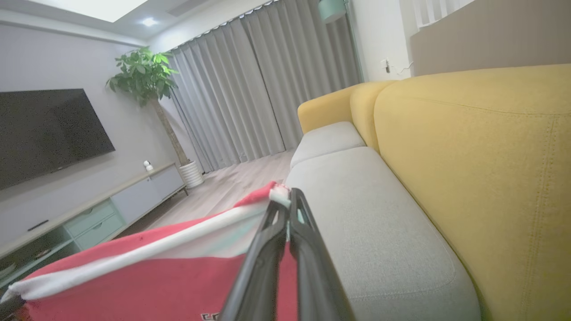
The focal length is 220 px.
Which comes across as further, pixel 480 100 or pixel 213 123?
pixel 213 123

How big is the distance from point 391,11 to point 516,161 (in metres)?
1.64

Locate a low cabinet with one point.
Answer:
(111, 209)

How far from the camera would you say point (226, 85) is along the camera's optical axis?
3555 millimetres

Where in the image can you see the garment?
(147, 276)

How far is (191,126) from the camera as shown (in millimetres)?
3900

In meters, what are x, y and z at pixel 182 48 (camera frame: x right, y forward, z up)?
(-1.640, 3.438, 2.074)

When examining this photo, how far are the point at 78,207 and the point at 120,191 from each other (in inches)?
14.12

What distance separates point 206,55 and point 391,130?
342.2 cm

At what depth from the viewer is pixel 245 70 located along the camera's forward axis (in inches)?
134.92

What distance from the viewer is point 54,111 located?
79.88 inches

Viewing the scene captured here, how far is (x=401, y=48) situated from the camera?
1.46 metres

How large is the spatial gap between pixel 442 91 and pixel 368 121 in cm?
93.1

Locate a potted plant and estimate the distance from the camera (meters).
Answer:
[142,80], 2.939 meters

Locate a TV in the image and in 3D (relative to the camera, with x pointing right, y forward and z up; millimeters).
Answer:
[44,133], at (-2200, 1900, 409)

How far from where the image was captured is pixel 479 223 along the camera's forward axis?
0.43m

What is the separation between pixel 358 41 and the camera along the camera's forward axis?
2.70 metres

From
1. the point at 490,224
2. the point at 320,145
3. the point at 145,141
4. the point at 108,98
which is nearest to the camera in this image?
the point at 490,224

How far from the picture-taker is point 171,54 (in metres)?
3.24

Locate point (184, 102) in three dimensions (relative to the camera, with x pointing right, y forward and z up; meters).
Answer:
(-1.730, 3.745, 1.310)

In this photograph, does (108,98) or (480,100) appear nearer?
(480,100)
